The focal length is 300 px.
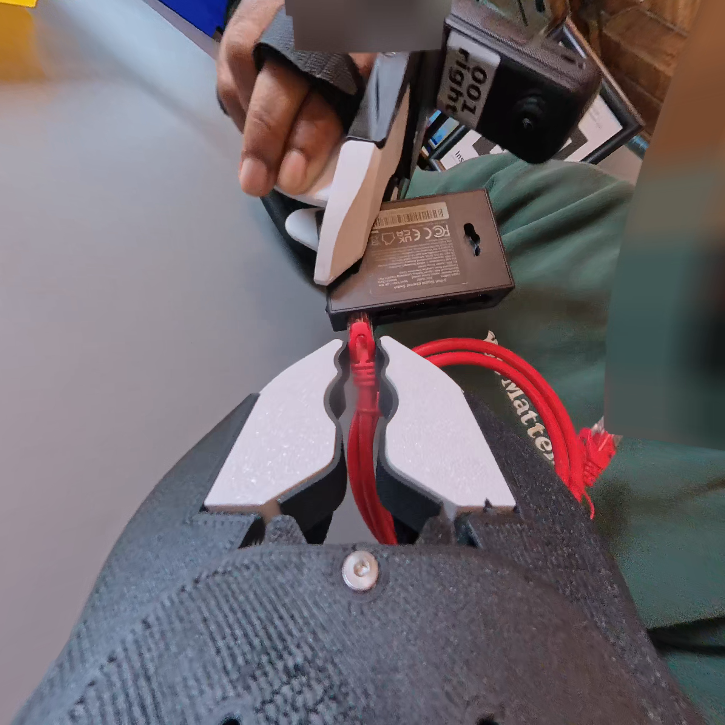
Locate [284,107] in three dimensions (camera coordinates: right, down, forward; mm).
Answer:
(-31, -100, 119)

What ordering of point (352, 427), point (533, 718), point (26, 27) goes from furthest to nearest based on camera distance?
point (26, 27), point (352, 427), point (533, 718)

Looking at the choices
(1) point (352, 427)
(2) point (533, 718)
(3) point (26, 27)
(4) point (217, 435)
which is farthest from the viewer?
(3) point (26, 27)

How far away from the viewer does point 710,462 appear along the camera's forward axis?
0.661 feet

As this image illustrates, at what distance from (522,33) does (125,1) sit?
48.2 centimetres

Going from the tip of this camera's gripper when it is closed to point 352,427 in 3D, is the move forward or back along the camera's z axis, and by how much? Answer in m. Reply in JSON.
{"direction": "back", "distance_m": 0.019}

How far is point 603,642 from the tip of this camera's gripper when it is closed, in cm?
11.7

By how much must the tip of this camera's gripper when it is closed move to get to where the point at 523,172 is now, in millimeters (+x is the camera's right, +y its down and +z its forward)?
(160, -179, 156)

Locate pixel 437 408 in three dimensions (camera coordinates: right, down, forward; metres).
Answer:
(0.022, 0.014, 0.089)

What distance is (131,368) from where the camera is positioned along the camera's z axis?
162 millimetres

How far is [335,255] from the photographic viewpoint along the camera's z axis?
0.405 ft

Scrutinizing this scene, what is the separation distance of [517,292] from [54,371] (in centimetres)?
33.0

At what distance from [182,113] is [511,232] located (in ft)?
1.190

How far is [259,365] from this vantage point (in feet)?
0.732

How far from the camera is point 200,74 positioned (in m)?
0.397

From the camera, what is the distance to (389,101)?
0.116 metres

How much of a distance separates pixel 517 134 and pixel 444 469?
198mm

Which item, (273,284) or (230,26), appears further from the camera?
(273,284)

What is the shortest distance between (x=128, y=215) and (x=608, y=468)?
384 mm

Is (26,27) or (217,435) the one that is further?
(26,27)

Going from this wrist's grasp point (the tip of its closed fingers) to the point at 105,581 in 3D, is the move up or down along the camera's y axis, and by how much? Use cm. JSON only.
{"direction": "down", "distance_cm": 4.6}

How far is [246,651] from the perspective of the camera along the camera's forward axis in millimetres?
41

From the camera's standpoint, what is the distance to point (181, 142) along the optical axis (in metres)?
0.294

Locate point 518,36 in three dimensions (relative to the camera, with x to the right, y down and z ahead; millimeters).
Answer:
(78, -162, 151)

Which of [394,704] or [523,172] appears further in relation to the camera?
[523,172]

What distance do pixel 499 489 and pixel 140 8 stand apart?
63.1cm

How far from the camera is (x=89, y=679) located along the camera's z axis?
3.9 cm
